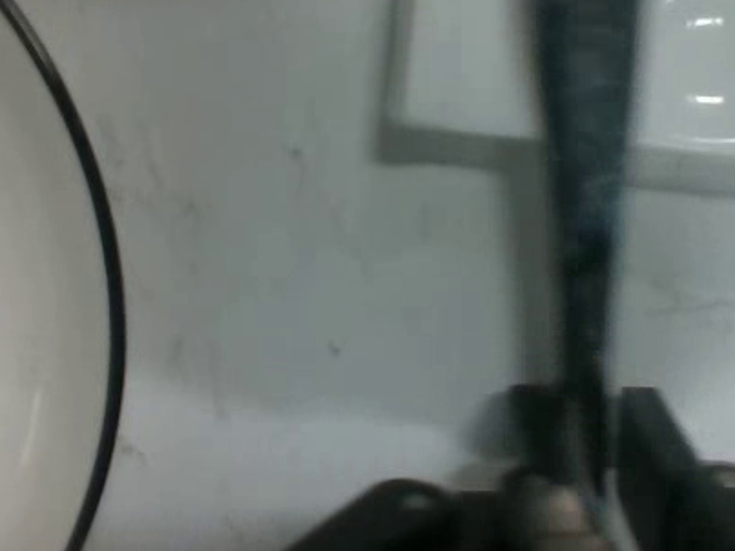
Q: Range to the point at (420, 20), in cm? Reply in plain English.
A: The camera is separated from the point at (420, 20) by 17.8 cm.
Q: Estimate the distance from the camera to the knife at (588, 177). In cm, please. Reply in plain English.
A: The knife at (588, 177) is at a depth of 17.6 cm.
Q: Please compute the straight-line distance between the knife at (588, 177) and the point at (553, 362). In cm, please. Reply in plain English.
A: Going straight from the knife at (588, 177) to the point at (553, 362) covers 3.9 cm.
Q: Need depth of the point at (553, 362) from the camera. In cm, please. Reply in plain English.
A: The photo places the point at (553, 362) at a depth of 19.9 cm.
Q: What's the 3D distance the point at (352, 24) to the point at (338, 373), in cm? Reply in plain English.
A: The real-world distance between the point at (352, 24) and the point at (338, 373) is approximately 6.2 cm.
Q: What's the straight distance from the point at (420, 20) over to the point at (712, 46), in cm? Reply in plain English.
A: The point at (420, 20) and the point at (712, 46) sit about 4.7 cm from each other.
